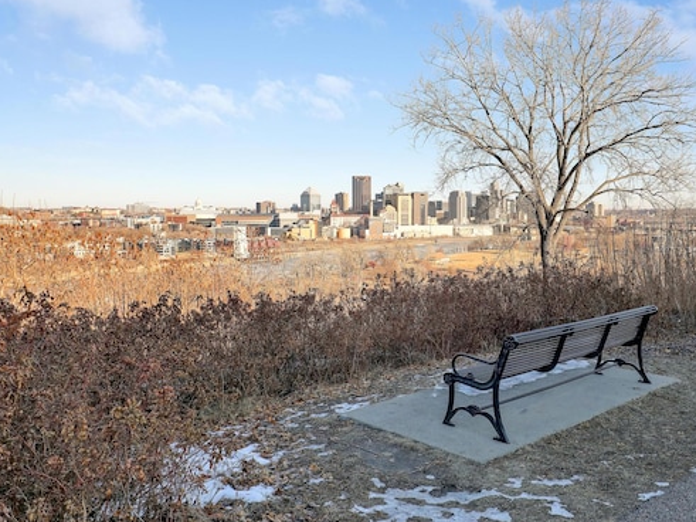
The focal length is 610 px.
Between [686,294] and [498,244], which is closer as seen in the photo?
[686,294]

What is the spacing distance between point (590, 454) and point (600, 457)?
0.07m

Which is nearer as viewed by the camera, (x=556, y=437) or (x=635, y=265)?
(x=556, y=437)

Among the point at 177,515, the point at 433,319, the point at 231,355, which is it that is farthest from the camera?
the point at 433,319

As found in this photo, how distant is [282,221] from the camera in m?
58.6

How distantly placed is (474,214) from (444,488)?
14.8 m

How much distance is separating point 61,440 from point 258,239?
35.1 feet

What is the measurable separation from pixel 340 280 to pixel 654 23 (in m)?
10.4

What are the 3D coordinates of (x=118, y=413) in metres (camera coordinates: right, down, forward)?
(-1.03, 0.69, 2.84)

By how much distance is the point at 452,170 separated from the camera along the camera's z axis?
17.3 meters

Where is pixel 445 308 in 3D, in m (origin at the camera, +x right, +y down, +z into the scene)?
(1.33, 0.65, 8.27)

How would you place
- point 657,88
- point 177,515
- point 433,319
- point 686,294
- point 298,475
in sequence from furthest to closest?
point 657,88 > point 686,294 > point 433,319 > point 298,475 > point 177,515

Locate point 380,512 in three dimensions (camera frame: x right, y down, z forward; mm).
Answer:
(184, 1407, 3409)

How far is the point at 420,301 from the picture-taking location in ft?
27.9

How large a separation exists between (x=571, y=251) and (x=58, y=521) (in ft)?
41.2

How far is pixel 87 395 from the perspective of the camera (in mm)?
4107

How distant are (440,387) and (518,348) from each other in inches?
63.4

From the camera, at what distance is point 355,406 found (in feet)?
18.0

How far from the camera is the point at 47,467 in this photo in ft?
9.09

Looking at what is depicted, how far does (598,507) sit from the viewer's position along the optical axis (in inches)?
135

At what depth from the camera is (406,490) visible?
3.70 metres

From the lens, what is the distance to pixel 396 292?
856 centimetres

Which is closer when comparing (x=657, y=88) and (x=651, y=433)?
(x=651, y=433)
